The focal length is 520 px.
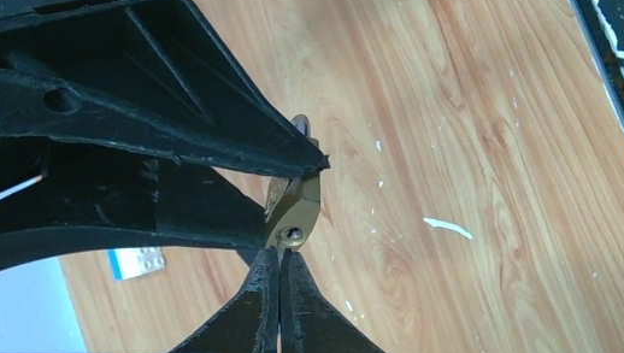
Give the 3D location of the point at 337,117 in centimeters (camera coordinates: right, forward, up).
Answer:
(1.8, 37.8, 4.2)

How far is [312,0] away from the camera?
0.380 m

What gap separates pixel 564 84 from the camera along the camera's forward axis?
28.3cm

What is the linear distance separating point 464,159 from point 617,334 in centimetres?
12.6

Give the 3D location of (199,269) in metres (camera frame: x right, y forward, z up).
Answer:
(-0.113, 0.511, -0.093)

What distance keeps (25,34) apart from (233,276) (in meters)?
0.361

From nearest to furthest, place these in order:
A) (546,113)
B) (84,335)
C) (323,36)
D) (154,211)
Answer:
(154,211) → (546,113) → (323,36) → (84,335)

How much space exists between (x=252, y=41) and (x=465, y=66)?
0.595 ft

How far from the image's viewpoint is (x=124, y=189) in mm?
189

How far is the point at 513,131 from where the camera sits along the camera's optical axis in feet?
0.992

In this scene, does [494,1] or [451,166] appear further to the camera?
[451,166]

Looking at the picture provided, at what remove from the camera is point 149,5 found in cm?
17.4

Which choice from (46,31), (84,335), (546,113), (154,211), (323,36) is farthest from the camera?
(84,335)

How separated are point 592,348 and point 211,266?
32.8 cm

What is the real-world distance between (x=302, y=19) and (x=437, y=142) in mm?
138

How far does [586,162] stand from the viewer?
28.1 cm

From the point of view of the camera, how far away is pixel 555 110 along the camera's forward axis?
0.287m

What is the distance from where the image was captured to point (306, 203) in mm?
169

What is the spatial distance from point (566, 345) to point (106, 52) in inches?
11.19

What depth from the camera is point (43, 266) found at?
727 millimetres

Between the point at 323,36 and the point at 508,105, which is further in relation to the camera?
the point at 323,36

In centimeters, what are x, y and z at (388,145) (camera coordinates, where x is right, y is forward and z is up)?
(5.1, 35.5, 2.1)

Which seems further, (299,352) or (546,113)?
(546,113)
